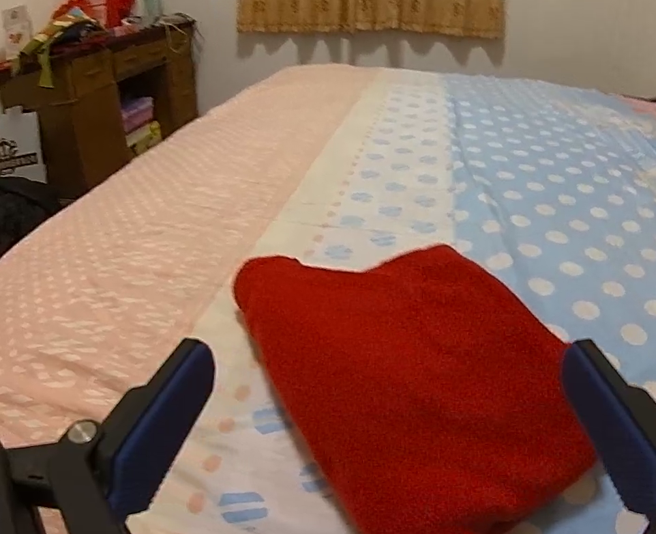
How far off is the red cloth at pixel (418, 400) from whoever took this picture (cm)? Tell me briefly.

In camera coordinates, the red cloth at pixel (418, 400) has a depth of 20.5 cm.

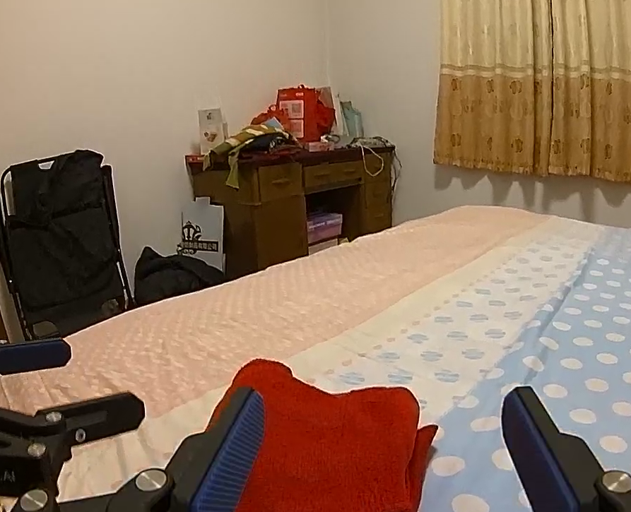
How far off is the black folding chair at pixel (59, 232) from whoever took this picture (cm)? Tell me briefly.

In camera coordinates, the black folding chair at pixel (59, 232) has a depth of 171.3 cm.

